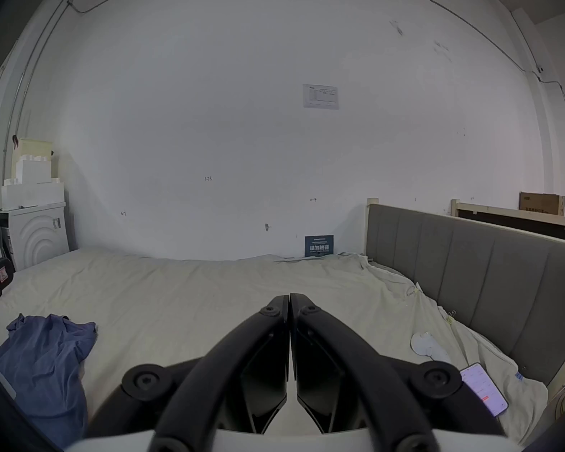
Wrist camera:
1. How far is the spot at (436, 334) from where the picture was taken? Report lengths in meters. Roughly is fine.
Estimated at 0.40 m.
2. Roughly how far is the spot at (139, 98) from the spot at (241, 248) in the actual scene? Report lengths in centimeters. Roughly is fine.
I'd say 124 cm.
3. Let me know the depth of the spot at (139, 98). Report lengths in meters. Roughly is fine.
I'd say 0.97 m.
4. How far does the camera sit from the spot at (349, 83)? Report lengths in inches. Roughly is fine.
I'd estimate 41 in.
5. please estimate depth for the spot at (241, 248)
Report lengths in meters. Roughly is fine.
About 1.18 m.
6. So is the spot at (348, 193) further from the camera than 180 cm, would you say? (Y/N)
N
